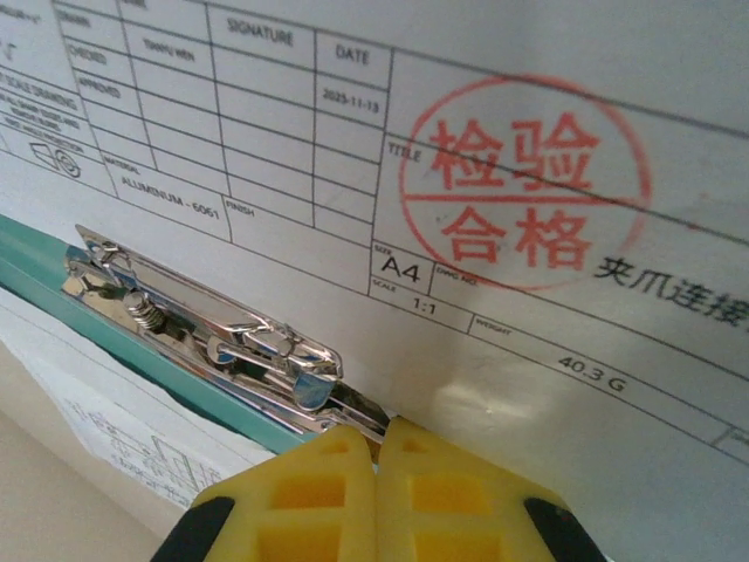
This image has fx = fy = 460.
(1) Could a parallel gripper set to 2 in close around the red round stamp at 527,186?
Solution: yes
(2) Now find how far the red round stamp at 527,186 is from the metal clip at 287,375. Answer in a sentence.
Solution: Going straight from the metal clip at 287,375 to the red round stamp at 527,186 covers 2.7 in.
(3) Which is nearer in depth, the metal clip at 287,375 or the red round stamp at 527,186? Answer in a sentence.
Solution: For the metal clip at 287,375 versus the red round stamp at 527,186, closer to the camera is the red round stamp.
